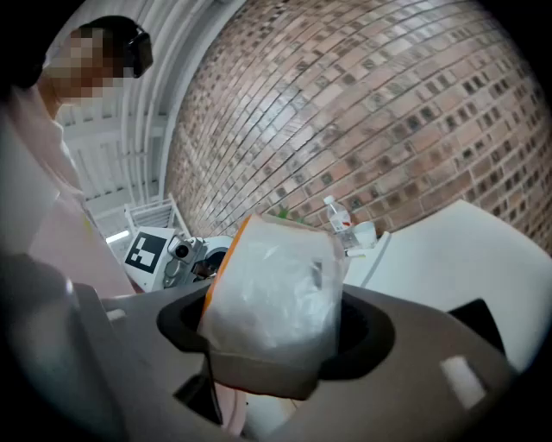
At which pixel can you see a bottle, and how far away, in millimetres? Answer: (335, 220), 429 millimetres
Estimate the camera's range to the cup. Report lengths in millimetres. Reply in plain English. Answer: It's about 362 millimetres away.
